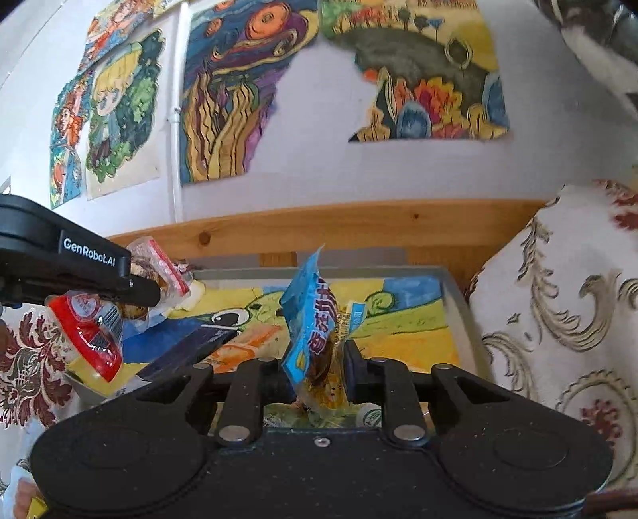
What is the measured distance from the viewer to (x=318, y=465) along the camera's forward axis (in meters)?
0.048

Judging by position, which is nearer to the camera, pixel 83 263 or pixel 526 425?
pixel 526 425

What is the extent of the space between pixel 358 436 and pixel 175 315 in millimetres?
363

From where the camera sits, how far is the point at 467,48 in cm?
31.3

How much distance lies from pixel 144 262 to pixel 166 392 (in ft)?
0.547

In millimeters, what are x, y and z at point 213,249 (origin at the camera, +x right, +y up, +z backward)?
(-156, 37, -405)

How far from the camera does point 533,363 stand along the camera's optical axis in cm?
16.3

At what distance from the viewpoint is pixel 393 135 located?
1.246 ft

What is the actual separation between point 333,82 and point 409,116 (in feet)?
0.407

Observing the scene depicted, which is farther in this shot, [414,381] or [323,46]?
[323,46]

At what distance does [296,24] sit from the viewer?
358mm

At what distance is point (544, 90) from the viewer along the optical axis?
0.298 meters

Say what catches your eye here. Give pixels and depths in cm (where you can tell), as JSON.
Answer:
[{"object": "dark packet", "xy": [187, 351], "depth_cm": 25.2}, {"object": "blue snack packet", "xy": [311, 323], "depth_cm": 11.2}, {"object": "orange snack", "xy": [239, 347]}]

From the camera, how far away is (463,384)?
0.080 metres

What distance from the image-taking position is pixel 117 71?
17.35 inches

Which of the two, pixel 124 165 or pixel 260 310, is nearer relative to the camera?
pixel 260 310

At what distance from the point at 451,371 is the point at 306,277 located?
0.231 ft

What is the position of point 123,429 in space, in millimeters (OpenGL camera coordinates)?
(-43, -33, -47)
